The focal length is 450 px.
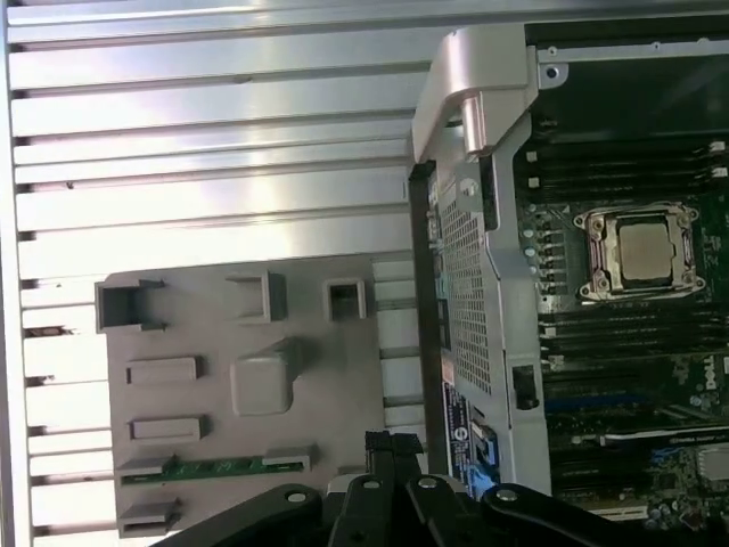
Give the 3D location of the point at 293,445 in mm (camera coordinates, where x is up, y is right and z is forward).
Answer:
(-131, -55, 358)

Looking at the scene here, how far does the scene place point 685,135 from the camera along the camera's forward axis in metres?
0.36

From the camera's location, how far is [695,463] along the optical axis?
1.161 feet

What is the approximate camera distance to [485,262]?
0.22 metres

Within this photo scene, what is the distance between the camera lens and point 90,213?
370 millimetres

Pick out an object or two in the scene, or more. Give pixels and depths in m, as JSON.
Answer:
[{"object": "grey tray", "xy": [320, 377], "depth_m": 0.361}]

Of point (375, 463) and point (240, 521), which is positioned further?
point (375, 463)

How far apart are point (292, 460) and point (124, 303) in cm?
17.7

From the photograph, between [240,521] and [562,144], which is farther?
[562,144]

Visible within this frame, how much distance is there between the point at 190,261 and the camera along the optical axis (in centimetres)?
36.9

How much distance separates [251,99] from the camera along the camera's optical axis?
375mm

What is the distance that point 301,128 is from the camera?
0.38 meters

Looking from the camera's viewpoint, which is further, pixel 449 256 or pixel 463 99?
pixel 449 256

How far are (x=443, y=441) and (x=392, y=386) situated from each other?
2.28 inches

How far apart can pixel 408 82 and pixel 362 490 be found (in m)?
0.35

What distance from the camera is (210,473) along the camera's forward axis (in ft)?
1.13

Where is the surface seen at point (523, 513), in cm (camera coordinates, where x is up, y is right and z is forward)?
(-5.1, 3.5, 9.7)

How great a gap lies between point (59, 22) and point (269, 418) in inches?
14.63
